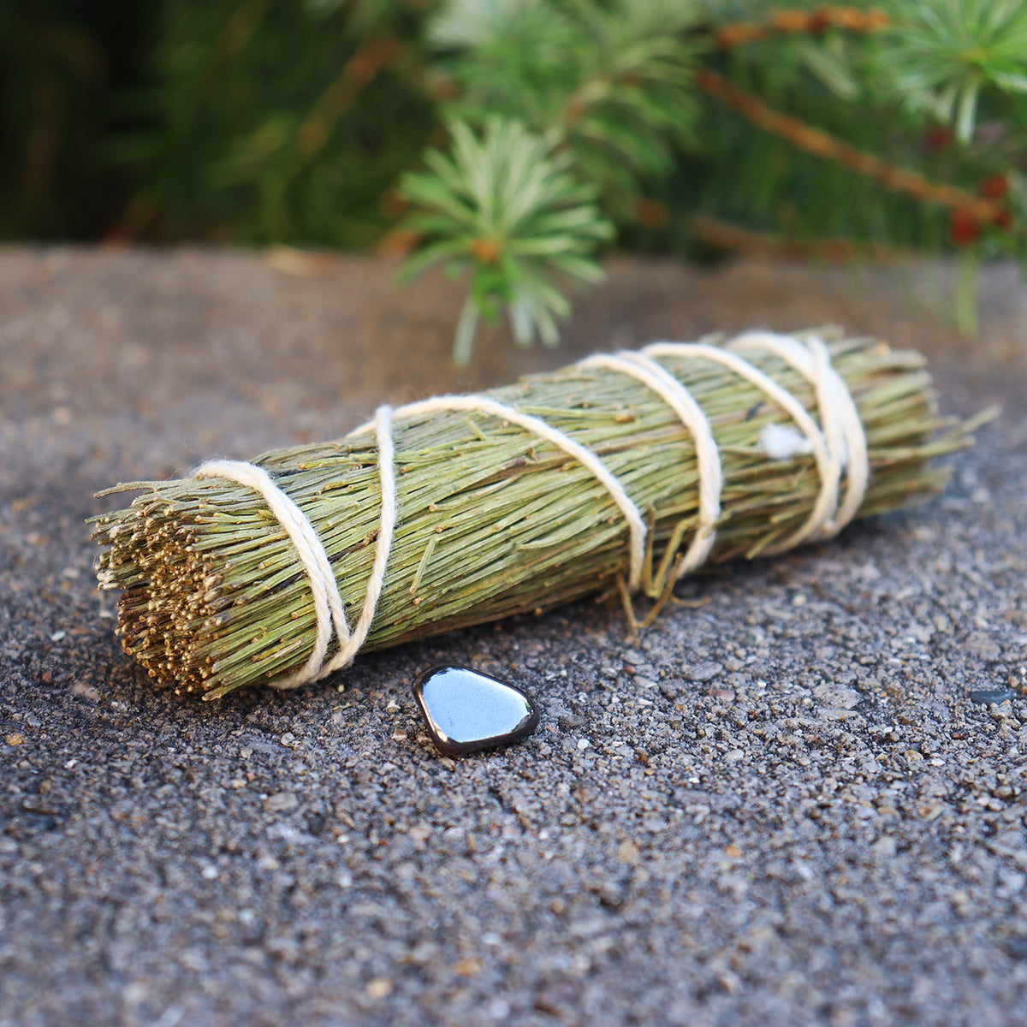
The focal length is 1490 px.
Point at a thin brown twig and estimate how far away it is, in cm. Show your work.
Location: (849, 152)
Edge pixels: (695, 78), (1006, 222)
Apparent span = √((1006 - 695)² + (222 - 78)²) = 343 px
Physical span ≈ 6.4 cm
Distance = focal length · physical span / apparent span = 1490 · 6.4 / 343 = 27.8 cm
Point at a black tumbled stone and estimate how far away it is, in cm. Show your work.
Location: (471, 709)
Edge pixels: (414, 694), (536, 726)
Apparent span = √((536 - 414)² + (726 - 694)²) = 126 px
Physical span ≈ 1.5 cm
Distance = focal length · physical span / apparent span = 1490 · 1.5 / 126 = 17.7 cm
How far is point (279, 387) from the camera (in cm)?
27.6
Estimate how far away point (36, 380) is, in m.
0.270
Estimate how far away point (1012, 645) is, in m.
0.199
